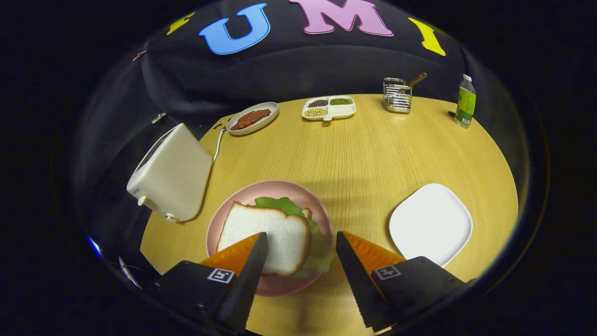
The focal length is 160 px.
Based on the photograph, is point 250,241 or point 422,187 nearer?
point 250,241

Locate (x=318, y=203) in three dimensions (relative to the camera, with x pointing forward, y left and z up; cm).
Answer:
(20.7, -2.7, -5.5)

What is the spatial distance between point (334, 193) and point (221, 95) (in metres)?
0.75

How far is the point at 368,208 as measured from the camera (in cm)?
21.1

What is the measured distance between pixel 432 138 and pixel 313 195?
0.32m

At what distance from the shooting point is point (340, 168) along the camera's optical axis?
11.00 inches

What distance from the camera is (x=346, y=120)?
1.272 ft

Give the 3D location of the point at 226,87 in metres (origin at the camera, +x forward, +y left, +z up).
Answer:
(0.592, 0.343, 0.443)

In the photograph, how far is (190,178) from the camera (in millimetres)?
279

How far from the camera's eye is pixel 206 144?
51.8cm

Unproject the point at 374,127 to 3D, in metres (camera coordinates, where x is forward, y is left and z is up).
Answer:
(0.341, -0.185, 0.118)

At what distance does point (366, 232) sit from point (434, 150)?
24.7 cm

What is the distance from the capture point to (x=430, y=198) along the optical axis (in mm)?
173

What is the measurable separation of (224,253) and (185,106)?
97.7cm

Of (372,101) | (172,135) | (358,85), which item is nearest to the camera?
(172,135)

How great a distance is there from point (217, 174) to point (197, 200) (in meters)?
0.10

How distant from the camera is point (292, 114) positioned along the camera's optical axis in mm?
490

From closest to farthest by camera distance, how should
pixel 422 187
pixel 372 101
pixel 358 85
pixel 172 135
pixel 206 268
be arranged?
pixel 206 268 < pixel 422 187 < pixel 172 135 < pixel 372 101 < pixel 358 85

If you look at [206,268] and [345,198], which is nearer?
[206,268]

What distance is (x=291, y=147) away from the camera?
14.34 inches

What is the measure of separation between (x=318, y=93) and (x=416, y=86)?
0.45 m

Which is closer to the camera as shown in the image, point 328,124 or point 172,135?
point 172,135

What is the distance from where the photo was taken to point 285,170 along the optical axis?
31.4cm
